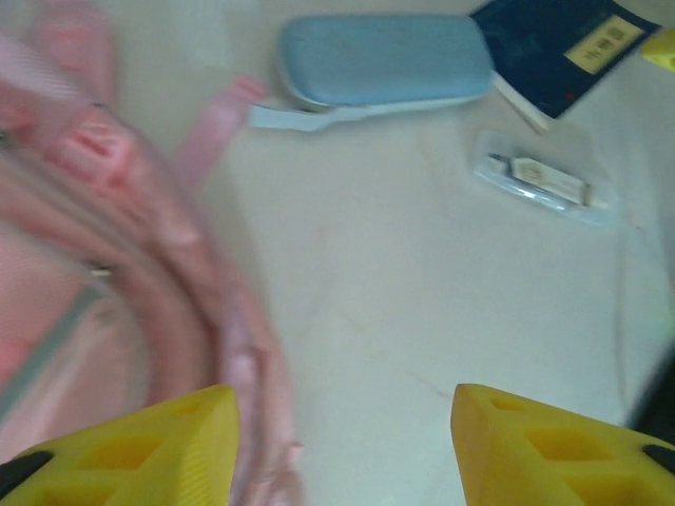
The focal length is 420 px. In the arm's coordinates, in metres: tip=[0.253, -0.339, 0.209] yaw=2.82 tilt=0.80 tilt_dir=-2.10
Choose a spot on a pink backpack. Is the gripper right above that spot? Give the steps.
Pink backpack: at (128, 315)
Where the gripper would land: (292, 394)
Offset right in the picture ≈ -0.085 m
Offset up in the picture ≈ 0.038 m
Picture right, in the arm's axes = (cos(yaw), sin(yaw)) = (cos(2.82), sin(2.82)) = (-0.949, 0.316)
Picture up, in the arm's axes = (-sin(yaw), cos(yaw)) = (-0.316, -0.949)
Move = offset right × picture right + offset up × picture up = -0.085 × (-0.949, 0.316) + 0.038 × (-0.316, -0.949) = (0.069, -0.063) m
Goal = tip + move = (0.253, -0.339) + (0.069, -0.063) = (0.322, -0.402) m
Distance to move = √(0.069² + (-0.063)²) = 0.093 m
Lined up (within 0.02 m)? 0.093 ≥ 0.02, so no
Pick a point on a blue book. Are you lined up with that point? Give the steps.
Blue book: at (554, 47)
Where the gripper would land: (292, 394)
Offset right in the picture ≈ 0.240 m
Offset up in the picture ≈ 0.304 m
Picture right, in the arm's axes = (cos(yaw), sin(yaw)) = (cos(2.82), sin(2.82)) = (-0.949, 0.316)
Picture up, in the arm's axes = (-sin(yaw), cos(yaw)) = (-0.316, -0.949)
Move = offset right × picture right + offset up × picture up = 0.240 × (-0.949, 0.316) + 0.304 × (-0.316, -0.949) = (-0.324, -0.213) m
Goal = tip + move = (0.253, -0.339) + (-0.324, -0.213) = (-0.071, -0.552) m
Distance to move = √((-0.324)² + (-0.213)²) = 0.388 m
Lined up (within 0.02 m)? 0.388 ≥ 0.02, so no
